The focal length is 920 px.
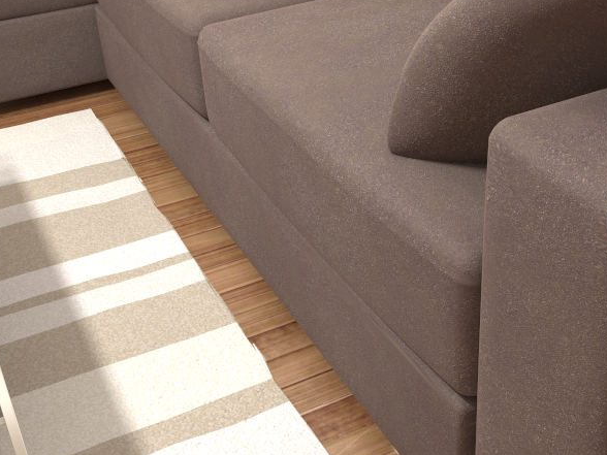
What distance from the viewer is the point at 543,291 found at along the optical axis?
3.21 ft

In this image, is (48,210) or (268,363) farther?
(48,210)

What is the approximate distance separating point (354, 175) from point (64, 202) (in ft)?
4.10

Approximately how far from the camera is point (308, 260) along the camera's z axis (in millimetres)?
1662

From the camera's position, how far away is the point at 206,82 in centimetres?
192

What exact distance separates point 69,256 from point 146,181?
370 mm

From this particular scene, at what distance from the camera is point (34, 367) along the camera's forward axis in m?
1.87

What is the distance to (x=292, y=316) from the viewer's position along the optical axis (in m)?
1.85

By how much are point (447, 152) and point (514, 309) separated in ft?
1.09

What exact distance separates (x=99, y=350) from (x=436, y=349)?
2.86ft

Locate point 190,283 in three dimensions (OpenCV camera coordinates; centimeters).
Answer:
(-25, 12, 207)

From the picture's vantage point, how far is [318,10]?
191 cm

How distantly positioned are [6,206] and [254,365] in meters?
0.94

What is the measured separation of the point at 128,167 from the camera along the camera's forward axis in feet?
8.39

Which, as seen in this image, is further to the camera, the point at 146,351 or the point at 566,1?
the point at 146,351

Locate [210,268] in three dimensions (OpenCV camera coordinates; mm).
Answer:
(-212, 94, 2120)

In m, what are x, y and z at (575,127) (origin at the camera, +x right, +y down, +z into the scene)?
(0.29, -0.11, 0.96)

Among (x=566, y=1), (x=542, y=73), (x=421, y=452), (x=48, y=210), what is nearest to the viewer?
(x=566, y=1)

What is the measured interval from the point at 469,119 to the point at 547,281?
34cm

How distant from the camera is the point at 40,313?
79.4 inches

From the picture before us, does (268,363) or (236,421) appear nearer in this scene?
(236,421)

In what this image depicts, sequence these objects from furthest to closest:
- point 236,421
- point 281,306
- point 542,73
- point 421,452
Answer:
point 281,306, point 236,421, point 421,452, point 542,73

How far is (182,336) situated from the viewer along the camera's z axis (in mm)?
1912
